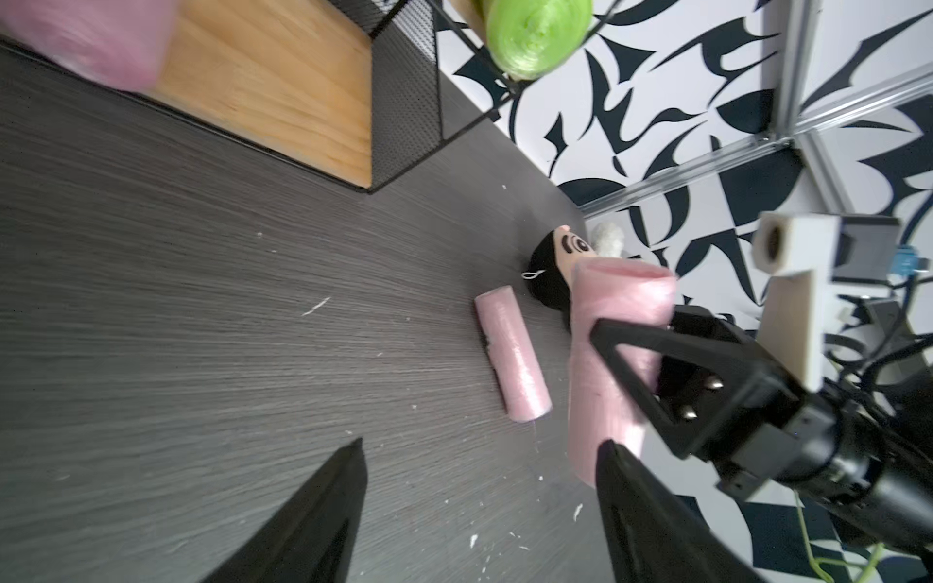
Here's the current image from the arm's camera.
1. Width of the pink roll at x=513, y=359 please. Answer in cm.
4.9 cm
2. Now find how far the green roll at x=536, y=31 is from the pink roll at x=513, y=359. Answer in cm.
27.6 cm
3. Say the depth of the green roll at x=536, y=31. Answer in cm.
14.6 cm
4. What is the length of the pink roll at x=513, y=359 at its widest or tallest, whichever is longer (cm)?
14.1 cm
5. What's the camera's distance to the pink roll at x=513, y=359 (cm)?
35.2 cm
